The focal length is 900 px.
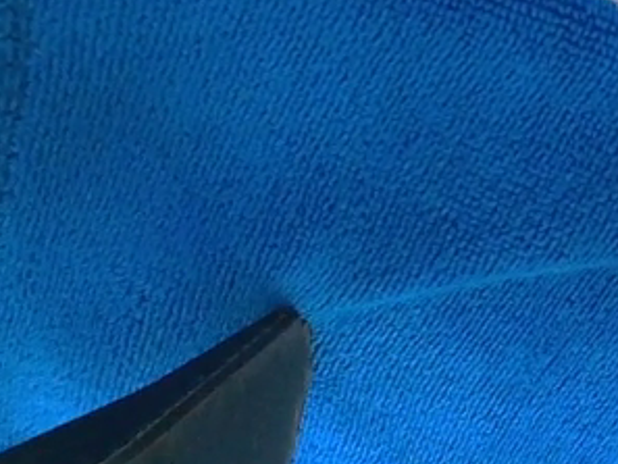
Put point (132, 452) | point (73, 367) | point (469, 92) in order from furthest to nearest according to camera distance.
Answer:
point (73, 367), point (469, 92), point (132, 452)

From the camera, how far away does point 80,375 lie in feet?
0.532

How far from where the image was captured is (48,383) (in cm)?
16.5

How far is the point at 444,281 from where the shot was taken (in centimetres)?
14.2

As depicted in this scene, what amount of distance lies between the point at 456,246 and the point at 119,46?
0.180 feet

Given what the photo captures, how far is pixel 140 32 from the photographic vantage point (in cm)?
12.4

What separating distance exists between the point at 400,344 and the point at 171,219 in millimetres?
42

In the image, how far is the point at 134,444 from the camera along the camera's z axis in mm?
96

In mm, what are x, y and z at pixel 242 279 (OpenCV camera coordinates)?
(-10, 7, 147)

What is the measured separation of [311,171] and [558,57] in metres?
0.040

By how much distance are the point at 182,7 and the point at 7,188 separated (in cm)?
4.0

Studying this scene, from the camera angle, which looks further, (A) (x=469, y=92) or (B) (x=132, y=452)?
(A) (x=469, y=92)

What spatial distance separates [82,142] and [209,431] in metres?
0.048

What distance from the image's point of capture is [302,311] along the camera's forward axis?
15.0 cm

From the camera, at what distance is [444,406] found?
0.525ft

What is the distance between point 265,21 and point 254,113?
14 mm

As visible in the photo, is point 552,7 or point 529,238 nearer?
point 552,7

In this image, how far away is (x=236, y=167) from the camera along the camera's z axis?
0.443 ft

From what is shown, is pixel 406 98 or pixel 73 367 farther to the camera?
pixel 73 367

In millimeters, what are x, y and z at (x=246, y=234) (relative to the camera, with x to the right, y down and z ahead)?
(-9, 0, 142)

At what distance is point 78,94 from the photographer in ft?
0.431

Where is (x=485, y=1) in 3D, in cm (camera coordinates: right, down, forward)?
(2.3, -3.0, 11.5)

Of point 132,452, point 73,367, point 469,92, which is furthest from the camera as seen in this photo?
point 73,367
